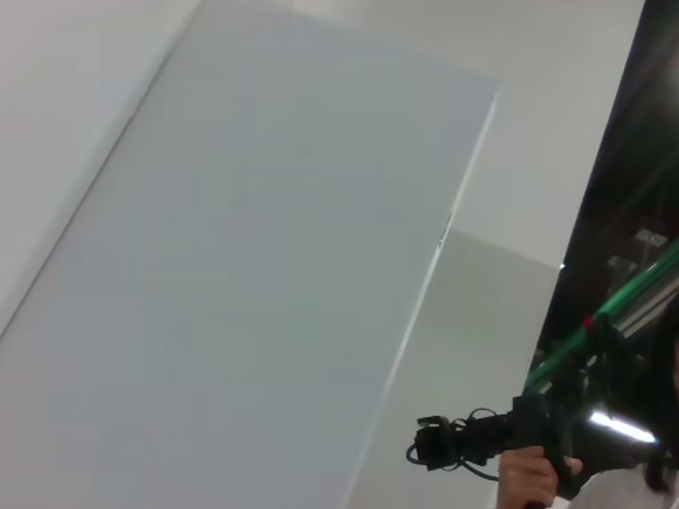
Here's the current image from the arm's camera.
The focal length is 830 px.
The 3D distance between point (486, 206) and point (275, 434) comes to 131.8 centimeters.
Seen from the camera, point (185, 328) lies at a depth of 82.4 centimeters.
The front-to-back separation from point (275, 434) back to point (355, 7) is 134.1 centimeters.
The nearer to the camera, of point (387, 288) and point (486, 206), is point (387, 288).
The range from the camera to point (338, 314) is 86.0 centimeters.
The depth of point (316, 205) is 89.8 centimeters.
Straight-line distance, point (338, 314) to point (185, 328): 15.6 centimeters.
